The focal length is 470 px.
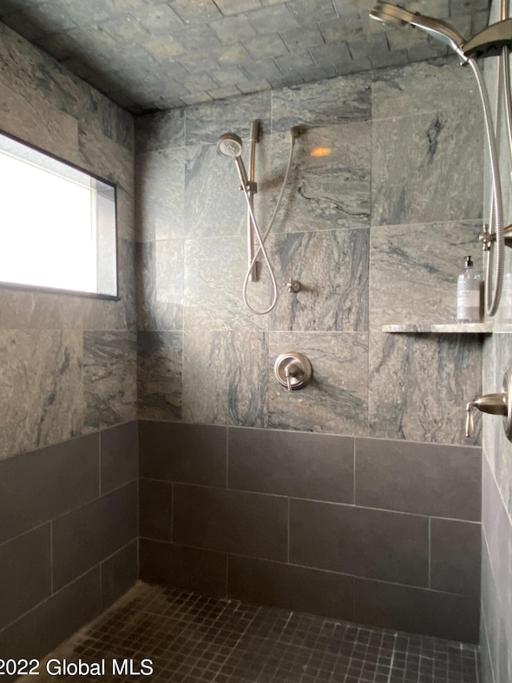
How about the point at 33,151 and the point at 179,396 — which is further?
the point at 179,396

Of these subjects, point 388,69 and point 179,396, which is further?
point 179,396

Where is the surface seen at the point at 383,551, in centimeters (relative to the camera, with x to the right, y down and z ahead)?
(50, 82, 185)

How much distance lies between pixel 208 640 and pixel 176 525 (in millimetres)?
499

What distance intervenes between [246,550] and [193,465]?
428 mm

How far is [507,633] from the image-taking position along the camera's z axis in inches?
43.3

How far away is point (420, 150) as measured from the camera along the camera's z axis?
1.77 meters

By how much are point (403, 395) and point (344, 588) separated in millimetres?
820

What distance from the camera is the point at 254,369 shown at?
2017mm

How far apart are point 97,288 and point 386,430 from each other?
54.3 inches

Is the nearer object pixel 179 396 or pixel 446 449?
pixel 446 449

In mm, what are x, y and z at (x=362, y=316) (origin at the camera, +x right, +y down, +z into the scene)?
(423, -101, 1858)

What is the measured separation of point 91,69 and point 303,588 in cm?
226

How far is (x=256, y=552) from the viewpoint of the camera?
202 cm

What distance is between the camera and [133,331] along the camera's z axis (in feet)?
7.21

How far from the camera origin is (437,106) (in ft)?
5.73

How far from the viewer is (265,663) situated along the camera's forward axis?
1.68 metres

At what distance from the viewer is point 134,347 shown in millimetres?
2206

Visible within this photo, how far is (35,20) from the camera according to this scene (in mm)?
1514

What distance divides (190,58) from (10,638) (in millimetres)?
2120

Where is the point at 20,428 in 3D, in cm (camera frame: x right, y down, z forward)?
(-80, 30, 160)
